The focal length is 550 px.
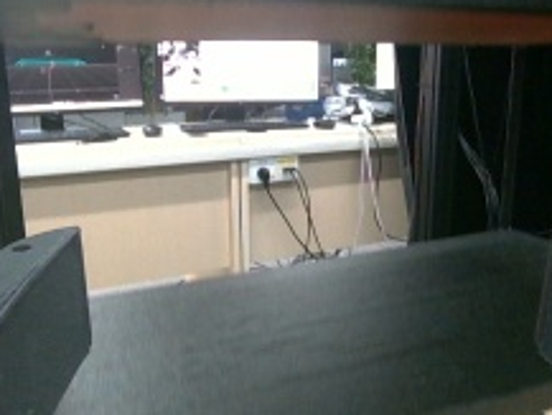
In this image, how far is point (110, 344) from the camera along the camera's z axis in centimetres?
23.9

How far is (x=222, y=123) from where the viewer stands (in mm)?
1744

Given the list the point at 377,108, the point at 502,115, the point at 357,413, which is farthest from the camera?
the point at 377,108

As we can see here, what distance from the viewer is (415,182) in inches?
61.43

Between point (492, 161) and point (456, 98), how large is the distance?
18.5 centimetres

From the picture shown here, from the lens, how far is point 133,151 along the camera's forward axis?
4.418 feet

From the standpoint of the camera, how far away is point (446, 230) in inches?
61.30

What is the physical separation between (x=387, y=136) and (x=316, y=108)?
0.314 meters

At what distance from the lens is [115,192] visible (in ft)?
4.375

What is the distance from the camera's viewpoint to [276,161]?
5.019 ft

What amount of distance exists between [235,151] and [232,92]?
42.7 centimetres

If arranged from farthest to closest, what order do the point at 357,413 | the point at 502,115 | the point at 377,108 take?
1. the point at 377,108
2. the point at 502,115
3. the point at 357,413

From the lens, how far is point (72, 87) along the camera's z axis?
1690 mm

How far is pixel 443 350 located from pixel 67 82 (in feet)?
5.497

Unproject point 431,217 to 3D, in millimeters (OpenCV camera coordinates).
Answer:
(430, 28, 1540)

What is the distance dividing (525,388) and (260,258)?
141.2 cm

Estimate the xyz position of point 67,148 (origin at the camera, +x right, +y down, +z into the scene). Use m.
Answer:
(-0.519, -0.146, 1.367)

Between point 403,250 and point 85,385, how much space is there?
8.72 inches

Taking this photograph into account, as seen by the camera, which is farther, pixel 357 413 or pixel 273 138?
pixel 273 138

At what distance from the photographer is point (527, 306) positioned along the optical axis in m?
0.274

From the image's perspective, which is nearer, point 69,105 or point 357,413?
point 357,413

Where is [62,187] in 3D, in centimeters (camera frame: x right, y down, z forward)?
(-49.7, -4.7, 127.7)

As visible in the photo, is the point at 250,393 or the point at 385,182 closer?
the point at 250,393
